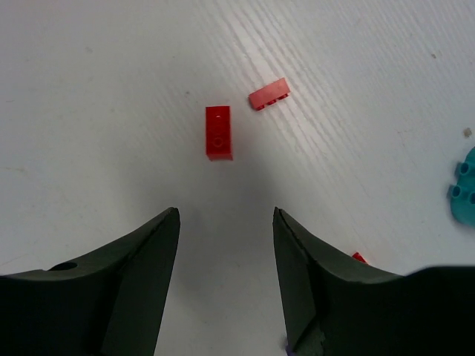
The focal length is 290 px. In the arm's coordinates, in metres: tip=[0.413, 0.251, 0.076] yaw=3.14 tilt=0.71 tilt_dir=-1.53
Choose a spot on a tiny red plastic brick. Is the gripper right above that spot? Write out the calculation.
Tiny red plastic brick: at (218, 115)
Spot straight below the gripper: (231, 191)
Error right in the image ~ -0.008 m
Error up in the image ~ 0.052 m
Image right, in the arm's axes = (cos(yaw), sin(yaw)) = (cos(3.14), sin(3.14)) = (-1.000, 0.002)
Image up, in the arm's axes = (-sin(yaw), cos(yaw)) = (-0.002, -1.000)
Move = error right * image right + error up * image up = -0.008 * (-1.000, 0.002) + 0.052 * (-0.002, -1.000) = (0.008, -0.052) m
Target = tip + move = (0.413, 0.251) + (0.008, -0.052) = (0.421, 0.199) m
Length of the move = sqrt(0.008**2 + (-0.052)**2) = 0.053 m
Lined up (within 0.02 m)? 0.053 >= 0.02, so no
